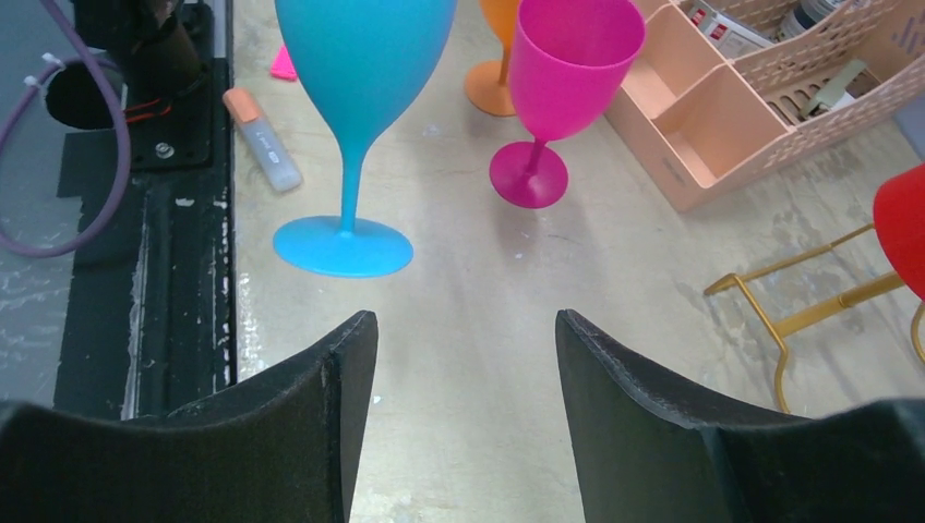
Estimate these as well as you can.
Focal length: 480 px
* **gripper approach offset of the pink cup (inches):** 10
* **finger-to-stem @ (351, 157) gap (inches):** 5
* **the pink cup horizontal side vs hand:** right
